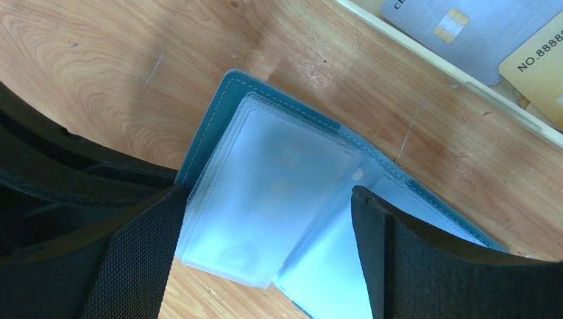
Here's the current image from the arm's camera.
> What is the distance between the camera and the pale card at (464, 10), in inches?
4.7
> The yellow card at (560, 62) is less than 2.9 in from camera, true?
Nope
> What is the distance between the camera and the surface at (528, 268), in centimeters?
4.4
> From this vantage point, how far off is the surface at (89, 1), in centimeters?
18.6
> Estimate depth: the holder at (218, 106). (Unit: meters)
0.138
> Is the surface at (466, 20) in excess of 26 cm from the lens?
Nope
